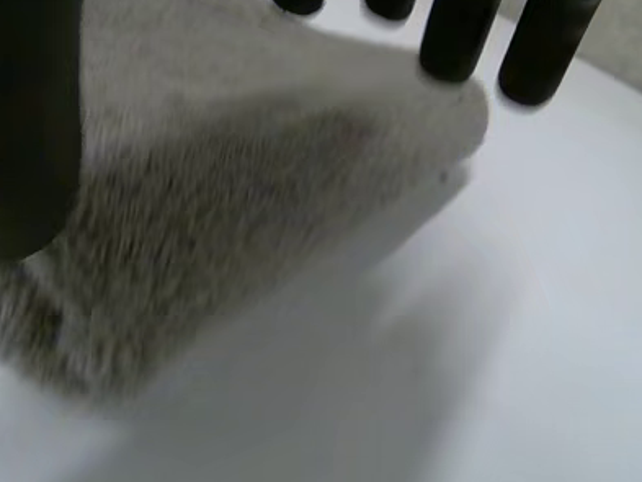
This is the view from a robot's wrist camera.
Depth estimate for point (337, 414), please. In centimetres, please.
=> Approximately 28.2 cm
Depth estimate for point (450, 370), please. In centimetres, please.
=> Approximately 31.3 cm
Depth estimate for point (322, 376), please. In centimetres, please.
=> Approximately 29.0 cm
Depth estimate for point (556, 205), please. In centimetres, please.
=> Approximately 41.8 cm
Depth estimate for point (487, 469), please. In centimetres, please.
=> Approximately 28.8 cm
